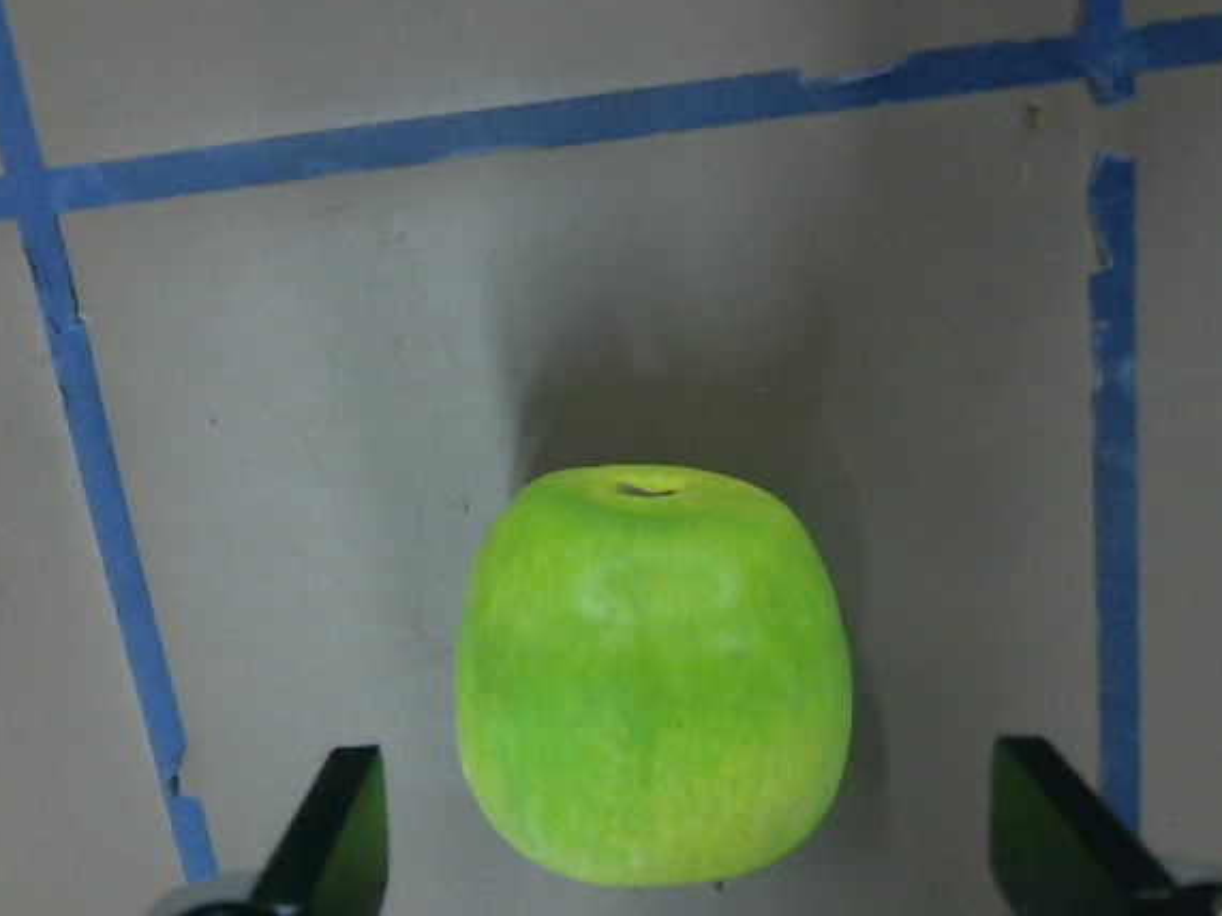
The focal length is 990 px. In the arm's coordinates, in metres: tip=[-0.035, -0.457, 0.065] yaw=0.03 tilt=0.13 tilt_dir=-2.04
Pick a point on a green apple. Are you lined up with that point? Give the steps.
Green apple: at (653, 668)
Where the gripper would land: (681, 728)
Offset right in the image ~ -0.005 m
Offset up in the image ~ 0.009 m
Image right, in the arm's axes = (cos(yaw), sin(yaw)) = (cos(0.03), sin(0.03)) = (1.000, 0.030)
Image up, in the arm's axes = (-sin(yaw), cos(yaw)) = (-0.030, 1.000)
Move = offset right * image right + offset up * image up = -0.005 * (1.000, 0.030) + 0.009 * (-0.030, 1.000) = (-0.005, 0.009) m
Target = tip + move = (-0.035, -0.457) + (-0.005, 0.009) = (-0.040, -0.448) m
Distance to move = sqrt((-0.005)**2 + 0.009**2) = 0.010 m
Lined up (within 0.02 m)? 0.010 < 0.02, so yes
